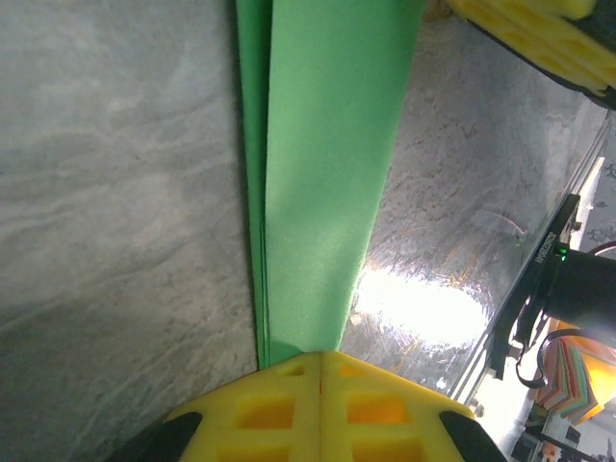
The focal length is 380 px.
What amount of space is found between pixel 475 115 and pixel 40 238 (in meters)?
0.134

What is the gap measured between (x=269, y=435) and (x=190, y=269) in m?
0.029

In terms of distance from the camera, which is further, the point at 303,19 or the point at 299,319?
the point at 299,319

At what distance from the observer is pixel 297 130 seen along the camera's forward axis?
0.069 m

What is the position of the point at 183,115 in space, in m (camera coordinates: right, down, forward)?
(-0.018, -0.016, 0.053)

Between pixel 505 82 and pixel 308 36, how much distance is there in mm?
117

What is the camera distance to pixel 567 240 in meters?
0.374

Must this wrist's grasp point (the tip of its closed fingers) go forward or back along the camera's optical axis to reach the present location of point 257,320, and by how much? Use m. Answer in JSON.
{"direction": "back", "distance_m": 0.018}

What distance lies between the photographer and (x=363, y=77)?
78mm

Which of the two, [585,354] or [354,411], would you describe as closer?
[354,411]

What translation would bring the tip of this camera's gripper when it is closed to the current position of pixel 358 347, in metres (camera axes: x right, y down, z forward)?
(0.012, 0.000, 0.020)

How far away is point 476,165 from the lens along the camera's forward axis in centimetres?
14.9

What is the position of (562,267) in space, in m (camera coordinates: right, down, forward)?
(0.206, 0.029, 0.308)

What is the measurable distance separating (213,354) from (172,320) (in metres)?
0.013

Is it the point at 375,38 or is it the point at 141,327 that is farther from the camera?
the point at 375,38

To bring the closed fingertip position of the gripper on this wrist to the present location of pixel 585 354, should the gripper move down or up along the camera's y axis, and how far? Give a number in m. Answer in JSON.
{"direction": "down", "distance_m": 0.159}

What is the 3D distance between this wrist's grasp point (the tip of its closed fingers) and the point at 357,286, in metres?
0.025

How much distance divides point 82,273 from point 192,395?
3.2 cm

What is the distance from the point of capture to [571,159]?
0.324 m

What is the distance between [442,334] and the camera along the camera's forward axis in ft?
0.570

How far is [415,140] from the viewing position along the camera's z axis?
10.5 centimetres

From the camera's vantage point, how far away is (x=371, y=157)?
0.088m

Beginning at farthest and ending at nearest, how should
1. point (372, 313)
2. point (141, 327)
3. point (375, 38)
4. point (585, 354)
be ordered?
1. point (585, 354)
2. point (372, 313)
3. point (375, 38)
4. point (141, 327)

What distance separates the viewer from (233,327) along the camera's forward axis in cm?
7.1

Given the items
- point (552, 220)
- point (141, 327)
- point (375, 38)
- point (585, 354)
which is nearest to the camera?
point (141, 327)

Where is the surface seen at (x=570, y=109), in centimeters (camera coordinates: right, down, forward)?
(18.0, -8.6, 26.1)

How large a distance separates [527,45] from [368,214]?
0.055m
